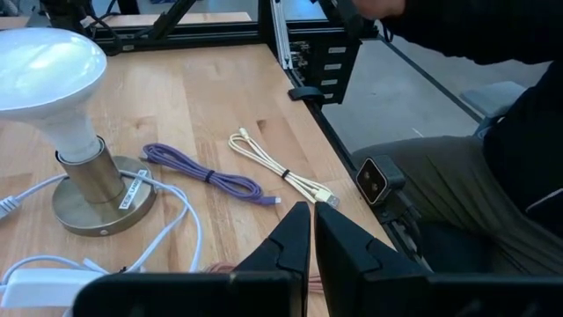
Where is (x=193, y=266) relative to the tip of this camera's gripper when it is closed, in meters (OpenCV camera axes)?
(-0.090, 0.074, 0.142)

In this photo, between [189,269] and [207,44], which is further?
[207,44]

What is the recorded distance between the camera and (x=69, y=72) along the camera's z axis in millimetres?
195

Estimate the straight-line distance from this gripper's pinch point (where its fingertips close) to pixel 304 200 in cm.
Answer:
23.6

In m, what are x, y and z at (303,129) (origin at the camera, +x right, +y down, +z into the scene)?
(0.029, -0.049, 0.433)

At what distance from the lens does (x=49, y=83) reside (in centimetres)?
18.6

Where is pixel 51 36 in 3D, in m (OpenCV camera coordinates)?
(-0.172, -0.093, 0.209)

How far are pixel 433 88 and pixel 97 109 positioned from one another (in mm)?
2290

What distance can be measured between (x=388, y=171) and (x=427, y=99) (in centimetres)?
200.4

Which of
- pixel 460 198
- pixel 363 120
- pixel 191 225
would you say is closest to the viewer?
pixel 191 225

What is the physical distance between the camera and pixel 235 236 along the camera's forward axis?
302mm

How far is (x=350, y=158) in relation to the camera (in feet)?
1.315

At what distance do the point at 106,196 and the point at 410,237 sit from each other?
33.1 cm

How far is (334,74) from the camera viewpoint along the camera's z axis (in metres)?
0.724

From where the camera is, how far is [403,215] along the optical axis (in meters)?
0.313

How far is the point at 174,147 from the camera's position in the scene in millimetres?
381

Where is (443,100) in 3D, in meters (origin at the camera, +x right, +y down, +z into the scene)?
(1.160, -0.439, 2.051)

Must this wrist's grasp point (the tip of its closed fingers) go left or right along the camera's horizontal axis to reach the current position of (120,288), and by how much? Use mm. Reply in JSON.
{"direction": "left", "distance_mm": 31}

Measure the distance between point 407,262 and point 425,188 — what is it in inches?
27.50

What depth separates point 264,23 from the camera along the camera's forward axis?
582mm

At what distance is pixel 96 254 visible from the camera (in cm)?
27.5

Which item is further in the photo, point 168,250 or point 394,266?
point 168,250

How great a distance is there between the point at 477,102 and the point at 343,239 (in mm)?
759

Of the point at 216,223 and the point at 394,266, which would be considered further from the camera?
the point at 216,223

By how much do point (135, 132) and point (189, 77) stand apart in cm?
15.6

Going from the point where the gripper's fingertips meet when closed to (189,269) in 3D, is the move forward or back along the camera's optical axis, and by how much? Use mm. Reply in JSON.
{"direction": "forward", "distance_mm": 165}

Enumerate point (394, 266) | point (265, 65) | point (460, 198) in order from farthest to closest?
1. point (460, 198)
2. point (265, 65)
3. point (394, 266)
